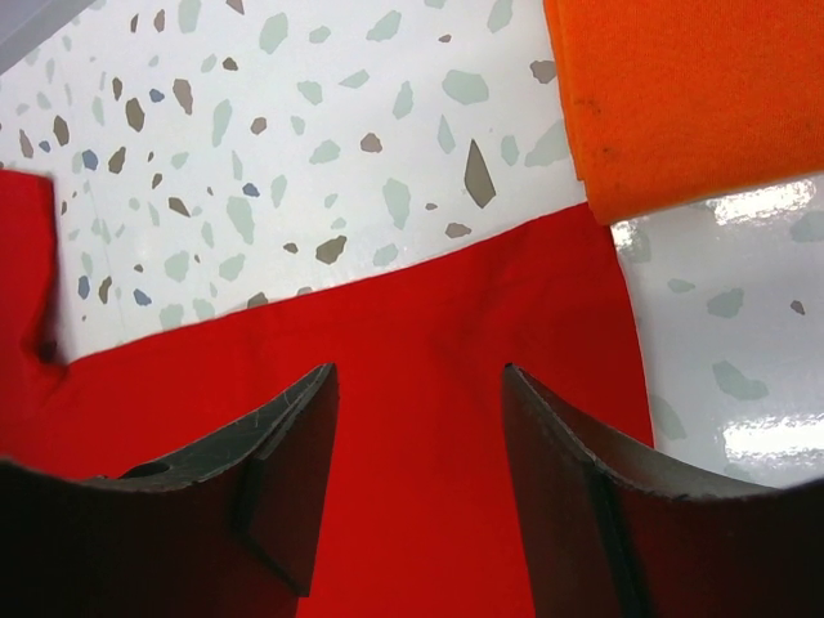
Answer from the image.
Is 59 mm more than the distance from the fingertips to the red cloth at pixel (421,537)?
no
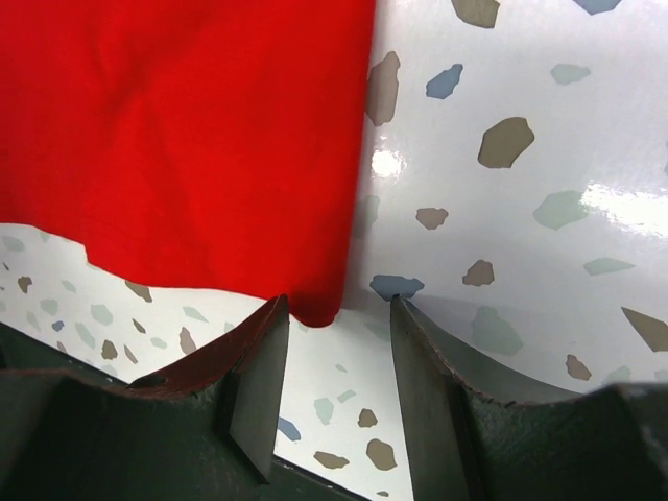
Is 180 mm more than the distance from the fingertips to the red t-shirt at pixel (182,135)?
yes
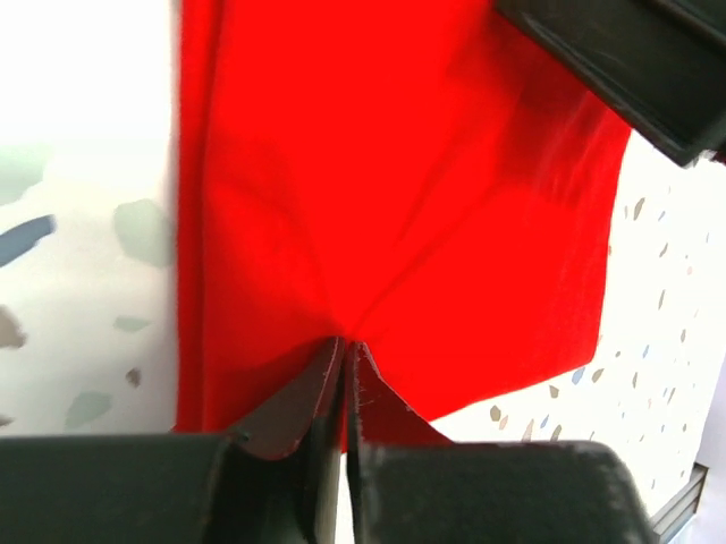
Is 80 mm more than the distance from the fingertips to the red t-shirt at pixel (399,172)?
yes
